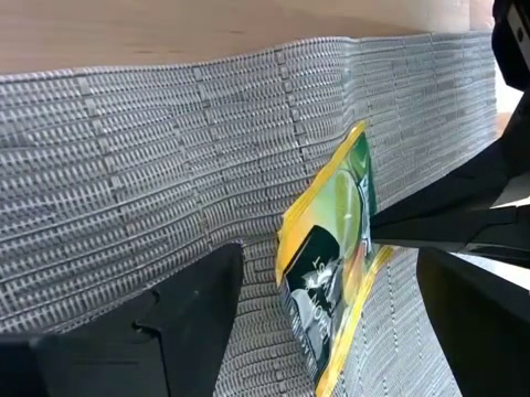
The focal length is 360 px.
the tilted sachet at (327,265) offset from the gripper tips along pointing direction ... 1.0 centimetres
sideways offset of the tilted sachet at (327,265) from fingertips ... Left by 0.2 centimetres
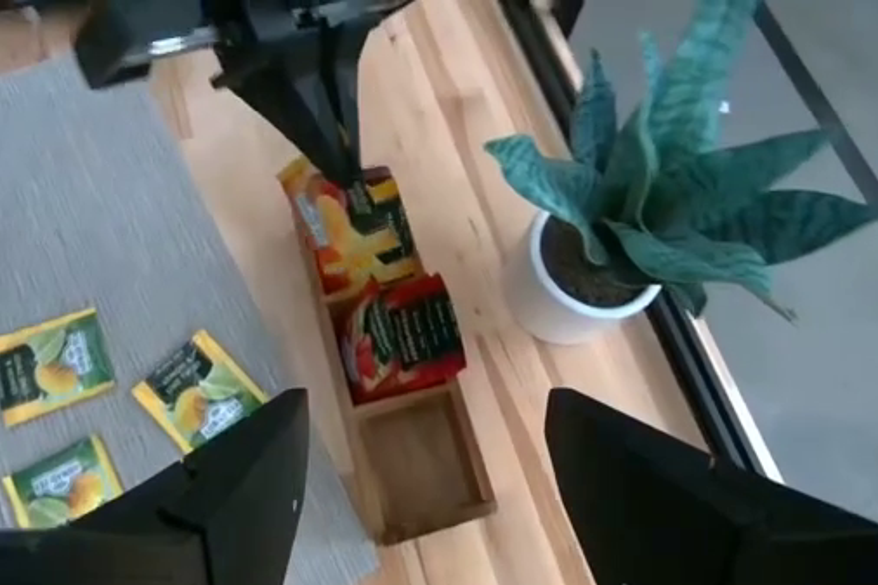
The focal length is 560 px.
the yellow sachet at (349,243) offset from the gripper tips along pointing direction ... 28.6 centimetres
sideways offset of the yellow sachet at (349,243) from fingertips ... Left by 3.3 centimetres
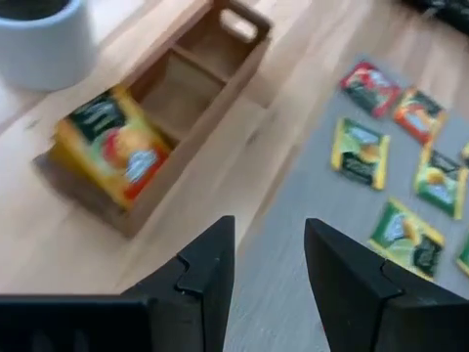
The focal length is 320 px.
the yellow sachet at (113,147) offset from the gripper tips along pointing direction ... 12.9 centimetres
sideways offset of the yellow sachet at (113,147) from fingertips ... Left by 10.9 centimetres
